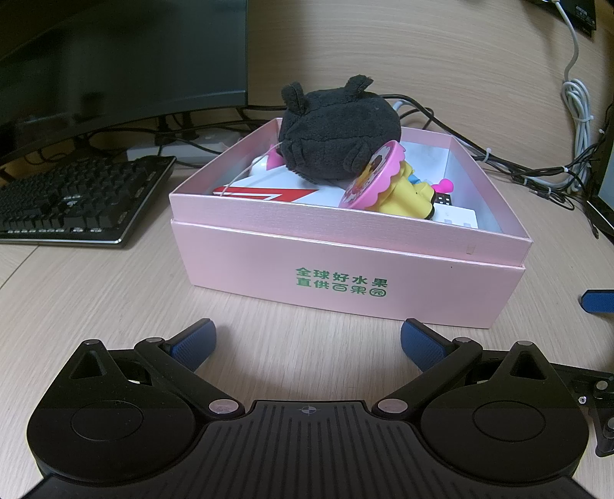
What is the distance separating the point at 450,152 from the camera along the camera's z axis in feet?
0.825

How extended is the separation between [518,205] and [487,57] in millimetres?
214

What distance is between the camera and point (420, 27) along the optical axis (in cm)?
26.9

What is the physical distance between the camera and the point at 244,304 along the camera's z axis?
17.3 cm

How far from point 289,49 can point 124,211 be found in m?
0.298

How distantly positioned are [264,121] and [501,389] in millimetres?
408

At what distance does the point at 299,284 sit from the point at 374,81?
0.322 metres

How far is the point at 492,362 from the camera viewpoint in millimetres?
77

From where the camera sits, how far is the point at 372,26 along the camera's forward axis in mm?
283

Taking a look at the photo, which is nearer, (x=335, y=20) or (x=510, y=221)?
(x=510, y=221)

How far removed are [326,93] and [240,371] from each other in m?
0.183

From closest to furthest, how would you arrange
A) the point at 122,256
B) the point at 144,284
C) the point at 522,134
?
the point at 144,284
the point at 122,256
the point at 522,134

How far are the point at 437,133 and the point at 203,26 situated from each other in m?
0.267

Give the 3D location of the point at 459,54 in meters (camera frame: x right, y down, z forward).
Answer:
(0.208, -0.274, 0.278)

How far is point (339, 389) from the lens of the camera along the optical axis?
0.130m

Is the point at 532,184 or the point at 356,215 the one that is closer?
the point at 356,215

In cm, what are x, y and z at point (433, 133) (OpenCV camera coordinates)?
(12.9, -12.5, 25.5)

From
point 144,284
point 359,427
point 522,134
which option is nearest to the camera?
point 359,427

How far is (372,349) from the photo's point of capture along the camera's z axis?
0.485 feet

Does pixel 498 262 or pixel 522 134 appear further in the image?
pixel 522 134

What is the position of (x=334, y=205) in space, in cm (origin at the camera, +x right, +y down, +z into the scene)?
(1.7, -3.1, 17.8)

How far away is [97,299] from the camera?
17.1cm

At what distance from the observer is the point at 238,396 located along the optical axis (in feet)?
0.414
